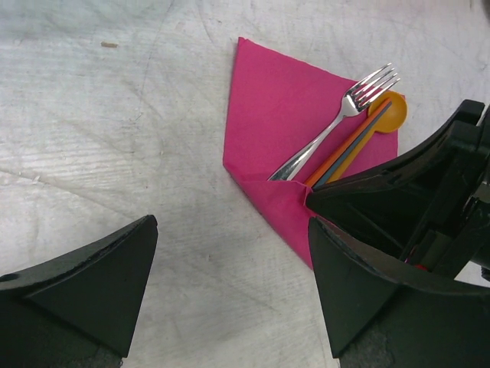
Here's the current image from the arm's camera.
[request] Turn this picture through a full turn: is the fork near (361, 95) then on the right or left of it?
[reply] Right
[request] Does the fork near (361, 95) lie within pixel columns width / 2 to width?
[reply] Yes
